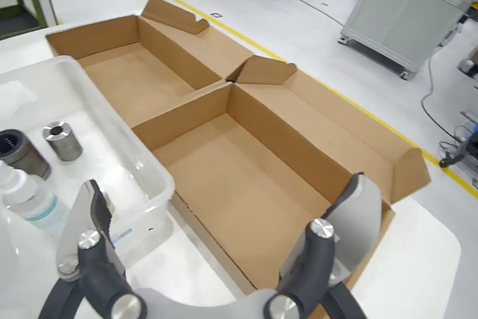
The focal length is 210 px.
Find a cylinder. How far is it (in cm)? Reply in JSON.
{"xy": [62, 143], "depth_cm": 30.0}
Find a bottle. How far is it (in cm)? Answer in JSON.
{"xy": [25, 194], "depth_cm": 19.1}
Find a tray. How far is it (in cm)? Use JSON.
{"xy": [116, 113], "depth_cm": 26.6}
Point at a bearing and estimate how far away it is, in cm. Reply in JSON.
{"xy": [15, 155], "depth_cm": 25.2}
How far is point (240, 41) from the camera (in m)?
2.02
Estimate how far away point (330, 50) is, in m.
2.29
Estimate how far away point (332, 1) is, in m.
3.69
